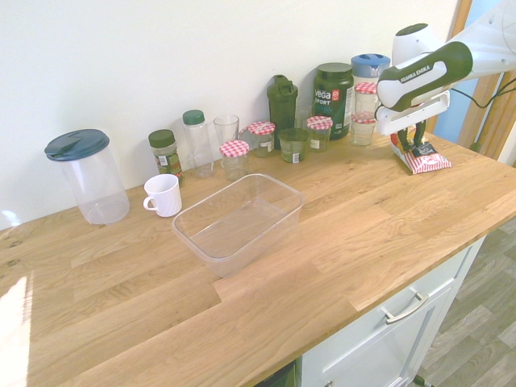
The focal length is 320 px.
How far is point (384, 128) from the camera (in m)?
0.85
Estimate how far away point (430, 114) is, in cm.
85.7
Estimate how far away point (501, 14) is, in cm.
44.9
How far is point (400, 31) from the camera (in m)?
0.72
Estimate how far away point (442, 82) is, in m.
0.55
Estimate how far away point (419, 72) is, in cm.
58.4
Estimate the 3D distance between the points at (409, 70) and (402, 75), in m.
0.02
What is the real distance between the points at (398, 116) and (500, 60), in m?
0.37
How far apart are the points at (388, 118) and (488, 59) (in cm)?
35.2
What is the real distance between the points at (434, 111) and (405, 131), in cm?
8.6
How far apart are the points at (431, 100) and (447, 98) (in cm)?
4.3
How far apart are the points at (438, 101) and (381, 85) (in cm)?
25.3
